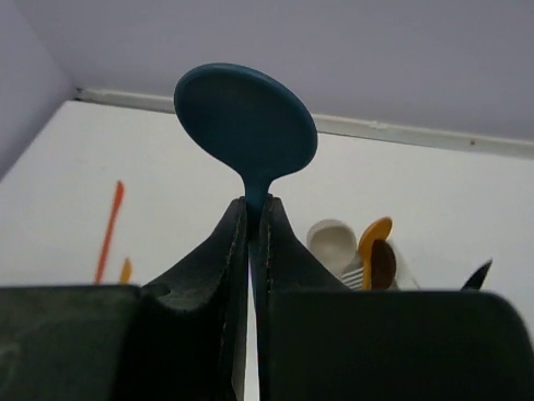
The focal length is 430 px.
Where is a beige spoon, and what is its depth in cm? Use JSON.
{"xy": [331, 239], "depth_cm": 39.1}
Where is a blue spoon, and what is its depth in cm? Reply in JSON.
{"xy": [247, 118], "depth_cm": 11.6}
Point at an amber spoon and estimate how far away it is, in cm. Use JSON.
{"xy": [374, 235], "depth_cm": 38.3}
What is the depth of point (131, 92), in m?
0.847
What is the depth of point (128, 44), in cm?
73.6
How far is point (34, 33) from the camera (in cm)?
78.9
